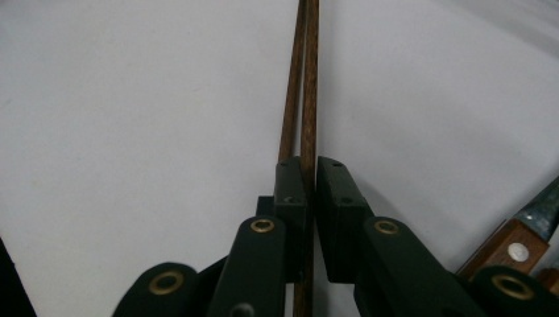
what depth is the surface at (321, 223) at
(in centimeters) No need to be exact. I'd estimate 9 cm.
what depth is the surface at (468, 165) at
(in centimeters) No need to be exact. I'd estimate 11 cm.
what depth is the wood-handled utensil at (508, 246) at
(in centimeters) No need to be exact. I'd estimate 10 cm.
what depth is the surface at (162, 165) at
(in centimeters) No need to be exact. I'd estimate 13 cm.
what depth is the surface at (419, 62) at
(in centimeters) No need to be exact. I'd estimate 13 cm.
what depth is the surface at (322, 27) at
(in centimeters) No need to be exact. I'd estimate 15 cm.
